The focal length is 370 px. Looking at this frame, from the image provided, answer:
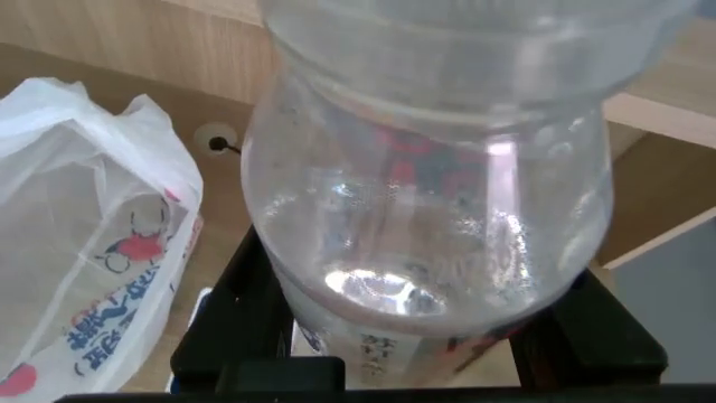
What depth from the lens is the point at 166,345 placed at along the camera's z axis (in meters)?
0.365

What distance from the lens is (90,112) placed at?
1.098 ft

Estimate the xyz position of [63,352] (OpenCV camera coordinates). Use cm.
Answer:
(-28.1, 14.5, 34.2)

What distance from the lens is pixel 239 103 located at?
551mm

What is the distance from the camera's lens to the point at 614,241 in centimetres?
43.5

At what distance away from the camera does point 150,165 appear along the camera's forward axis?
14.49 inches

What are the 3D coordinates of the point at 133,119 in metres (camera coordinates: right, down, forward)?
(-0.227, -0.082, 0.364)

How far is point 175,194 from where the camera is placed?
395 mm

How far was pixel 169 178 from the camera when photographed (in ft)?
1.258

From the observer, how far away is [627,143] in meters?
0.418

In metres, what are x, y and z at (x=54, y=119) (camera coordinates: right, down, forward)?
(-0.269, -0.072, 0.318)

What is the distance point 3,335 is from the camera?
1.115 feet
